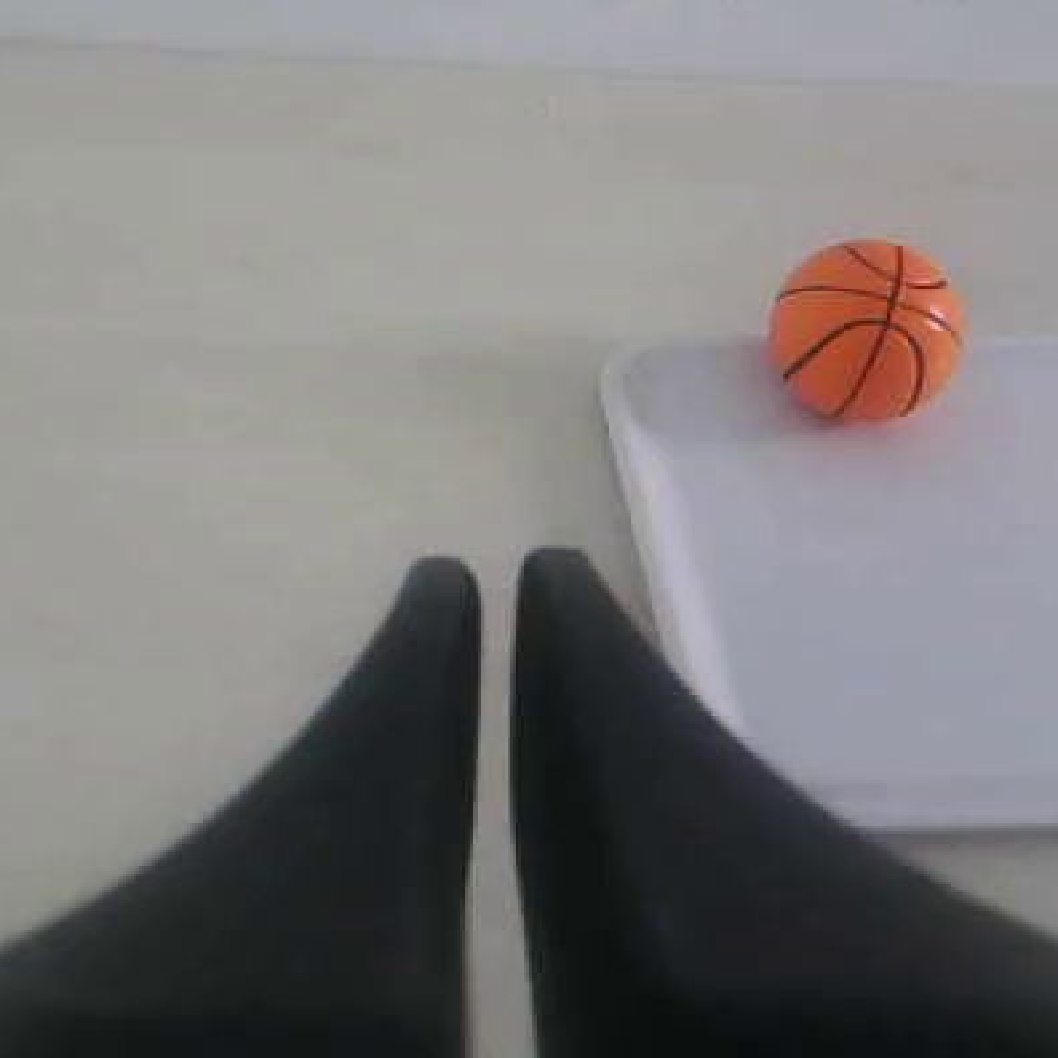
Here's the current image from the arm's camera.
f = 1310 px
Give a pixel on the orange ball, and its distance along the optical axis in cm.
(869,329), 40.9 cm
